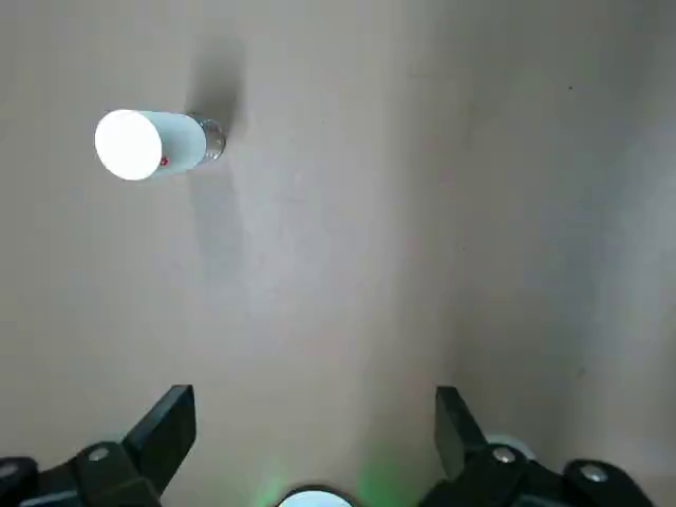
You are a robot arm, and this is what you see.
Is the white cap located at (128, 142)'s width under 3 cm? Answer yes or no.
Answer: no
